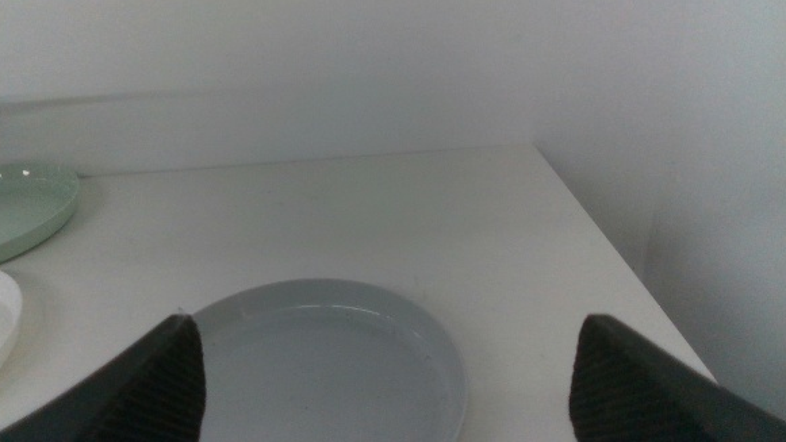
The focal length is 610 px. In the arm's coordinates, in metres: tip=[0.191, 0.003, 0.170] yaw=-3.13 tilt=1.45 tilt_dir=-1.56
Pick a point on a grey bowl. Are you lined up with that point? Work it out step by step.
Grey bowl: at (315, 353)
Where the gripper would land if lowered straight down: below the image
Error right in the image ~ -0.037 m
Error up in the image ~ 0.200 m
Image right, in the arm's axes = (cos(yaw), sin(yaw)) = (cos(-3.13), sin(-3.13)) = (-1.000, -0.012)
Image up, in the arm's axes = (-sin(yaw), cos(yaw)) = (0.012, -1.000)
Move = error right * image right + error up * image up = -0.037 * (-1.000, -0.012) + 0.200 * (0.012, -1.000) = (0.039, -0.200) m
Goal = tip + move = (0.191, 0.003) + (0.039, -0.200) = (0.230, -0.197) m
Length of the move = sqrt(0.039**2 + (-0.200)**2) = 0.204 m
Lined up (within 0.02 m)? 0.204 >= 0.02, so no
